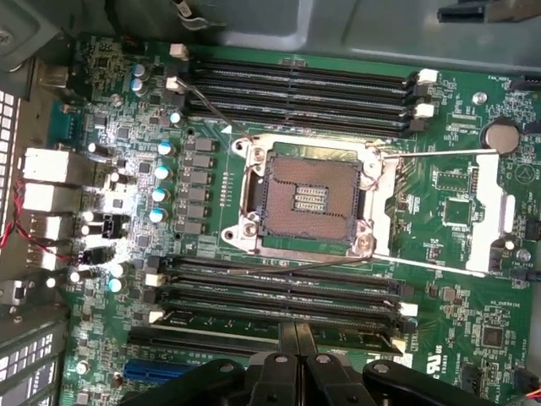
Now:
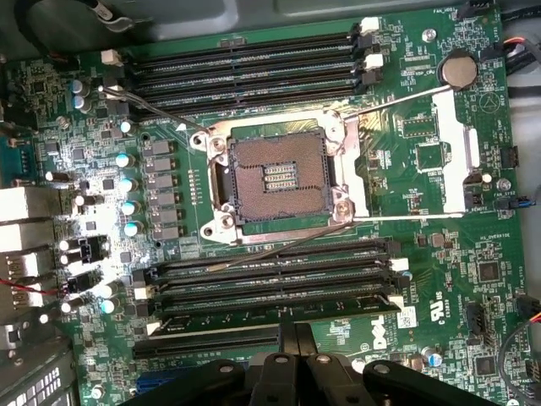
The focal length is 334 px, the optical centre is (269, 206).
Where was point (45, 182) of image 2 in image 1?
[85, 152]
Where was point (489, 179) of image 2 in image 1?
[511, 247]
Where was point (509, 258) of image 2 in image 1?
[515, 328]
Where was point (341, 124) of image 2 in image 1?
[379, 162]
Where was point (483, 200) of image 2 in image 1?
[501, 266]
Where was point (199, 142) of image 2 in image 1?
[240, 148]
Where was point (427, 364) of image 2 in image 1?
out of view
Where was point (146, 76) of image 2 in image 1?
[205, 75]
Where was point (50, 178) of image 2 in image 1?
[92, 150]
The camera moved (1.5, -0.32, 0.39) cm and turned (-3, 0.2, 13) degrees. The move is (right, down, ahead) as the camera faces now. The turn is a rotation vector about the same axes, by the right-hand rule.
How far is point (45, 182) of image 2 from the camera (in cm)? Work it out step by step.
Same point in image 1: (85, 152)
Lens distortion: small
Without the rotation = (85, 152) rotated by (3, -0.2, -13) degrees = (73, 177)
Disparity in x = 73 - 45 = 28 px
Pixels from centre = 73 - 269 = -196 px
Depth = (focal length * move right - pixels from centre * move ahead) / disparity = (334 * 1.5 - (-196) * 0.39) / 28 = (501 - (-76.44)) / 28 = 577.44 / 28 = 20.6 cm
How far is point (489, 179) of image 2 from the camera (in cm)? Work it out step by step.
Same point in image 1: (511, 247)
Lens distortion: small
Without the rotation = (511, 247) rotated by (3, -0.2, -13) degrees = (510, 174)
Disparity in x = 510 - 489 = 21 px
Pixels from centre = 510 - 269 = 241 px
Depth = (focal length * move right - pixels from centre * move ahead) / disparity = (334 * 1.5 - 241 * 0.39) / 21 = (501 - 93.99) / 21 = 407.01 / 21 = 19.4 cm
